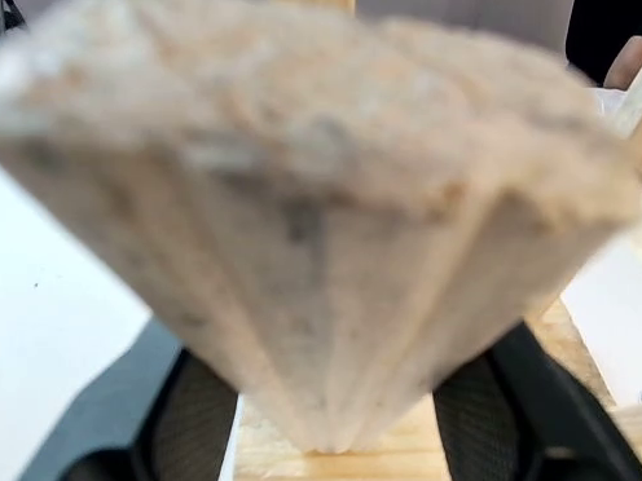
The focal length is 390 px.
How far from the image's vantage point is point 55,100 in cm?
4.2

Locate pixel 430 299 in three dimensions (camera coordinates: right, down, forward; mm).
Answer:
(16, 8, 56)

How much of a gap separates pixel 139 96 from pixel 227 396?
0.186 ft

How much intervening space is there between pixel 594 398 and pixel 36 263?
1.076ft

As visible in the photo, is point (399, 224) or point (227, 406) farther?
point (227, 406)

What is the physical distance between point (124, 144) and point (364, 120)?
0.085ft

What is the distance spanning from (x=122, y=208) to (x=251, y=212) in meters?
0.014

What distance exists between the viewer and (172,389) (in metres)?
0.058

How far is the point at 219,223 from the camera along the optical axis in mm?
46

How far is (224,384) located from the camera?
7.5 cm

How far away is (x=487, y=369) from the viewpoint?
0.062 meters

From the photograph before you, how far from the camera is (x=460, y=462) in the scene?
0.069 metres

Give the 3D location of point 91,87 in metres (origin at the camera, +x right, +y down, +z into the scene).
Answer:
(-0.025, -0.016, 0.044)

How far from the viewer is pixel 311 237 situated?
4.7 centimetres

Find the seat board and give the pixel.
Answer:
(337, 471)

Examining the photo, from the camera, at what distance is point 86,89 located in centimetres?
4.3

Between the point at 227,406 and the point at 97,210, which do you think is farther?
the point at 227,406
